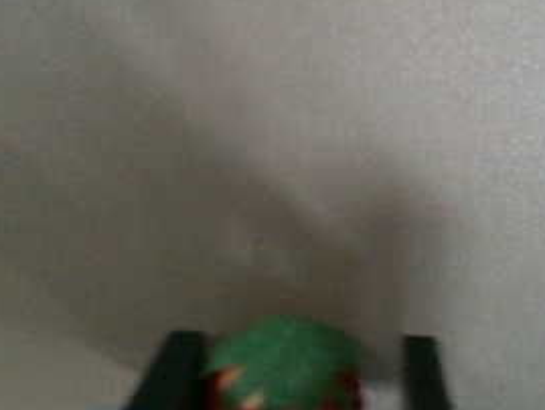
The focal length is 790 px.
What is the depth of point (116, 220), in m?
0.155
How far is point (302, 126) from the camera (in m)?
0.152
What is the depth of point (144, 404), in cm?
13.1
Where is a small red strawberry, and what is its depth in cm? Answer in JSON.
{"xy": [284, 376], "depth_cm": 13.8}
